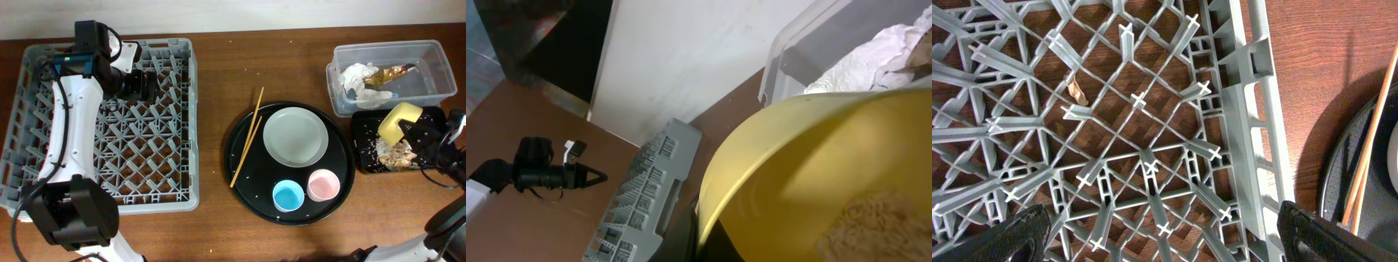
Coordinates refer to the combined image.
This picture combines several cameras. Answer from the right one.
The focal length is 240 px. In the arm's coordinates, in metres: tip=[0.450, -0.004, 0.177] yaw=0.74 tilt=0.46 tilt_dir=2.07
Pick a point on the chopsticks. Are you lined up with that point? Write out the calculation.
Chopsticks: at (1371, 134)
Spot straight below the gripper: (1148, 165)
Offset right in the image ~ 0.282 m
Offset up in the image ~ 0.031 m
Image right, in the arm's axes = (cos(yaw), sin(yaw)) = (cos(0.74), sin(0.74)) = (0.738, 0.674)
Image up, in the arm's axes = (-sin(yaw), cos(yaw)) = (-0.674, 0.738)
Move = offset right * image right + offset up * image up = 0.282 * (0.738, 0.674) + 0.031 * (-0.674, 0.738) = (0.187, 0.213) m
New position = tip + move = (0.450, -0.004) + (0.187, 0.213) = (0.637, 0.209) m
Distance to move = sqrt(0.187**2 + 0.213**2) = 0.283 m
Lined up (within 0.02 m)? 0.283 >= 0.02, so no
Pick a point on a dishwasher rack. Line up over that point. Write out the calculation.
Dishwasher rack: at (1252, 109)
Spot straight below the gripper: (1148, 165)
Offset right in the image ~ 0.099 m
Offset up in the image ~ 0.055 m
Image right, in the arm's axes = (cos(yaw), sin(yaw)) = (cos(0.74), sin(0.74)) = (0.738, 0.674)
Image up, in the arm's axes = (-sin(yaw), cos(yaw)) = (-0.674, 0.738)
Move = offset right * image right + offset up * image up = 0.099 * (0.738, 0.674) + 0.055 * (-0.674, 0.738) = (0.036, 0.107) m
New position = tip + move = (0.450, -0.004) + (0.036, 0.107) = (0.486, 0.103) m
Distance to move = sqrt(0.036**2 + 0.107**2) = 0.113 m
Lined up already (within 0.02 m)? 0.113 >= 0.02, so no
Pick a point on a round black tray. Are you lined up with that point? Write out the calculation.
Round black tray: at (1338, 190)
Spot straight below the gripper: (1148, 165)
Offset right in the image ~ 0.252 m
Offset up in the image ~ -0.043 m
Image right, in the arm's axes = (cos(yaw), sin(yaw)) = (cos(0.74), sin(0.74)) = (0.738, 0.674)
Image up, in the arm's axes = (-sin(yaw), cos(yaw)) = (-0.674, 0.738)
Move = offset right * image right + offset up * image up = 0.252 * (0.738, 0.674) + (-0.043) * (-0.674, 0.738) = (0.215, 0.138) m
New position = tip + move = (0.450, -0.004) + (0.215, 0.138) = (0.665, 0.134) m
Distance to move = sqrt(0.215**2 + 0.138**2) = 0.255 m
Lined up (within 0.02 m)? 0.255 >= 0.02, so no
